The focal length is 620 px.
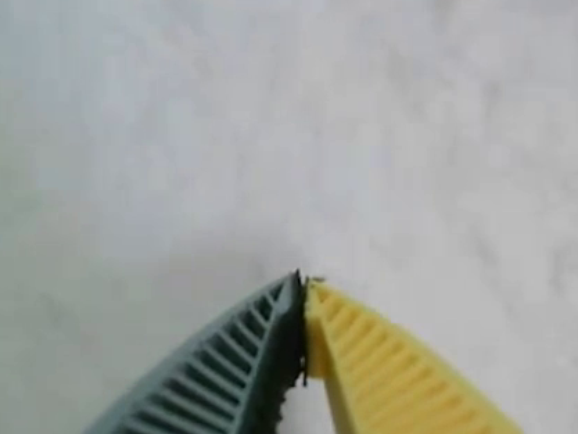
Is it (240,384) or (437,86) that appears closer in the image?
(240,384)

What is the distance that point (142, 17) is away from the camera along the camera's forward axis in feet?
0.517

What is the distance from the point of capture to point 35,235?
154mm

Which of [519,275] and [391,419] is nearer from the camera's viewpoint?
[391,419]

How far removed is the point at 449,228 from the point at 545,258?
2.2 cm

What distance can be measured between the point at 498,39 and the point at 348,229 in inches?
2.29

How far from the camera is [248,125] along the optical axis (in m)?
0.150

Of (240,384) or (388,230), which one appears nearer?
(240,384)

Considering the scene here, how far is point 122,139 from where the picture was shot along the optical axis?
0.506 ft

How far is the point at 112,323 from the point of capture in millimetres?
149

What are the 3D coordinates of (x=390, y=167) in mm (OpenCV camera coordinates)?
(24, -12, 145)

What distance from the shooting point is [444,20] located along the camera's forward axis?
0.147 metres

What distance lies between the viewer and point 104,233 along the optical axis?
5.98 inches

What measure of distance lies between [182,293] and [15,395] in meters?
0.043

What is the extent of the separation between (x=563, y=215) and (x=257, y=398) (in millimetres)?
82

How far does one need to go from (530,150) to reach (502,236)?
2.1 centimetres

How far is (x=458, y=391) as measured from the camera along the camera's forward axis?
95 millimetres

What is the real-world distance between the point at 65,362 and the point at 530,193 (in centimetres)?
11.3

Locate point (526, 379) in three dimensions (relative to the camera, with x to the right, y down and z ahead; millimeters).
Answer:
(52, 36, 135)

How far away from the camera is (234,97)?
0.498 ft

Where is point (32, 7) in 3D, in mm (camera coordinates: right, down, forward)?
(-64, -52, 162)
